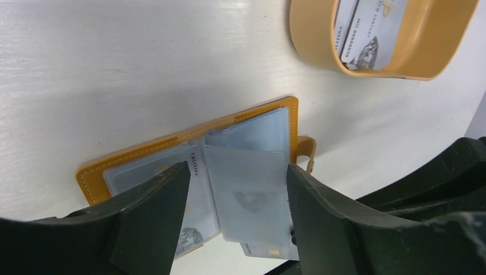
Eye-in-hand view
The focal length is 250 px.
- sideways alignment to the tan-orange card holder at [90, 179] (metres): left: 0.08
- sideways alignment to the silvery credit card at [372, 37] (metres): right: 0.09
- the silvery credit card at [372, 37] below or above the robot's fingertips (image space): above
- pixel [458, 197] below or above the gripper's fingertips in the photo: below
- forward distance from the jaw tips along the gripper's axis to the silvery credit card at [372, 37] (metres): 0.09
